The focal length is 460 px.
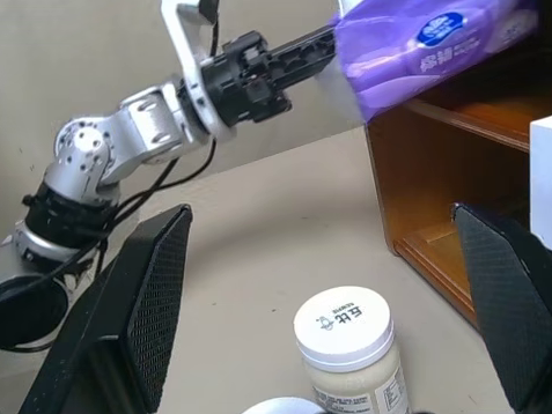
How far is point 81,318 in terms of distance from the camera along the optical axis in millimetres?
72

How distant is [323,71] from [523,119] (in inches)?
5.74

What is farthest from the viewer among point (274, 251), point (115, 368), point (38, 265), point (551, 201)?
point (274, 251)

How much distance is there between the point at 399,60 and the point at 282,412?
184mm

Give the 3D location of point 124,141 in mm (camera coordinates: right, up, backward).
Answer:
(-113, 49, -343)

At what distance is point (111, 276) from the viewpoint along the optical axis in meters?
0.079

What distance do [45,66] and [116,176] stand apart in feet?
1.790

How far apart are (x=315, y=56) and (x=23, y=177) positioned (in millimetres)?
718

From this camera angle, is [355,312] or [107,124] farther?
[107,124]

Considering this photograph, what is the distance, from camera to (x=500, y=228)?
9.0 cm

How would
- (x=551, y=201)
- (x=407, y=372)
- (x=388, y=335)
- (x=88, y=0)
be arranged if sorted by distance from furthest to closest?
(x=88, y=0), (x=407, y=372), (x=388, y=335), (x=551, y=201)

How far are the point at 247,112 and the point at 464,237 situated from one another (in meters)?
0.250

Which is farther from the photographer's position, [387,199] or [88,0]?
[88,0]

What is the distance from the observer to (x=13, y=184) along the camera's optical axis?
841 millimetres

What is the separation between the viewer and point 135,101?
1.110 ft

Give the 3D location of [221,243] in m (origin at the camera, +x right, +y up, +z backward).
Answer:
(-0.058, -0.039, -0.494)

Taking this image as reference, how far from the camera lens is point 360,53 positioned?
0.828 ft

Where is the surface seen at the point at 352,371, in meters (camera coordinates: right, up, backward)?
(0.037, -0.079, -0.221)

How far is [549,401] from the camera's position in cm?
7.3

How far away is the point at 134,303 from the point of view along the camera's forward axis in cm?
7.4

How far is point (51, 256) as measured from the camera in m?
0.361

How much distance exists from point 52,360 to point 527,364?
7.5cm
